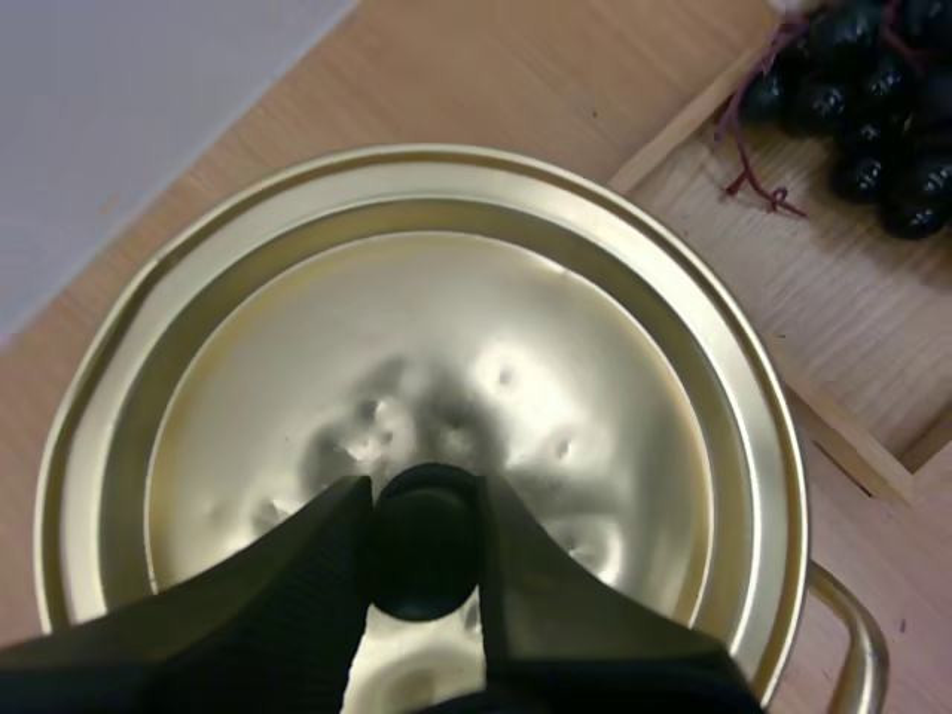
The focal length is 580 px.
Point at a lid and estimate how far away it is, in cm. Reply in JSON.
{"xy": [384, 311], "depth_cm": 14.8}
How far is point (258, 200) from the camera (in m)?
0.142
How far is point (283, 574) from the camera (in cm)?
7.9
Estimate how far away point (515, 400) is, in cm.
14.8
